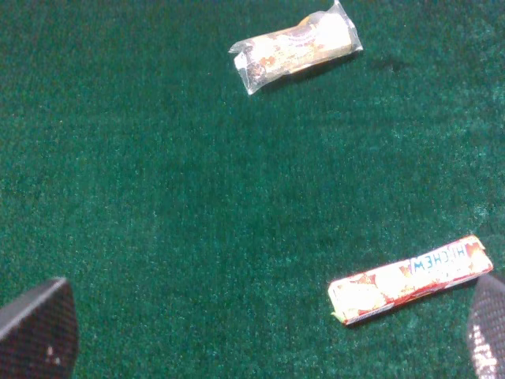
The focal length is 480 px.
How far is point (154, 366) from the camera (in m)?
0.34
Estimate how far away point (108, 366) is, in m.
0.33
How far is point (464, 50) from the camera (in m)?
0.51
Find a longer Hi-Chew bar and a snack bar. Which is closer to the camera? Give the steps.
Longer Hi-Chew bar: pixel (410, 278), depth ≈ 35.8 cm
Snack bar: pixel (296, 45), depth ≈ 47.0 cm
Compare the depths: 35.8 < 47.0
Closer: longer Hi-Chew bar
